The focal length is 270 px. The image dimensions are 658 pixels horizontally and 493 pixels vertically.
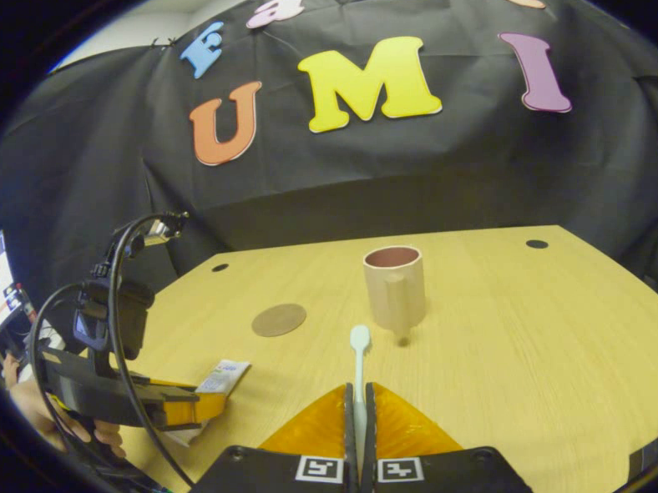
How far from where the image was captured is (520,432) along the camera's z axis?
0.129 m

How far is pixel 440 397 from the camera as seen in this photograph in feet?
0.676

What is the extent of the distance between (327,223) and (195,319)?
0.450m

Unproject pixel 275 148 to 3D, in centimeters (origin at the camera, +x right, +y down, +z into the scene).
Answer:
(-16.3, -32.5, 72.2)

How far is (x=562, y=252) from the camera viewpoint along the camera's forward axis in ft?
1.368

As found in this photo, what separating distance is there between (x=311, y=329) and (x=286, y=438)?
0.987 ft

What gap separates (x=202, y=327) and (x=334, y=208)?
1.560ft

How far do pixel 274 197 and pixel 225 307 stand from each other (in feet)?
1.307

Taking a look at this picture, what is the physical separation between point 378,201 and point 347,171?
12.2 cm

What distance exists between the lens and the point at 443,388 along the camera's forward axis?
216 millimetres

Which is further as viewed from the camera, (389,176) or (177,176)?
(177,176)

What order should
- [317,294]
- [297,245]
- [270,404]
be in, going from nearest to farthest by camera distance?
[270,404] → [317,294] → [297,245]

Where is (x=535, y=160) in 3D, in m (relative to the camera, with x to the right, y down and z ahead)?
(0.498, -0.264, 0.487)

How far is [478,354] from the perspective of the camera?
0.246m

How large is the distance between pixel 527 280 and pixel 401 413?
40.6 centimetres

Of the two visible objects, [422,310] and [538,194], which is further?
[538,194]

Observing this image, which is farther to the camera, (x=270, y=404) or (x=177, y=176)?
(x=177, y=176)

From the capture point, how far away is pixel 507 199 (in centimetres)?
56.6

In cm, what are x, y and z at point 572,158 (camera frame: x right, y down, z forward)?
(59.7, -28.5, 42.8)

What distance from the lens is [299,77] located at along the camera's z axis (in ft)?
2.083

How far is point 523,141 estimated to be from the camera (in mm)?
478

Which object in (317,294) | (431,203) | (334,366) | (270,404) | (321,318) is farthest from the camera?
(431,203)

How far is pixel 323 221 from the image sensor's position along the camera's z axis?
0.752m
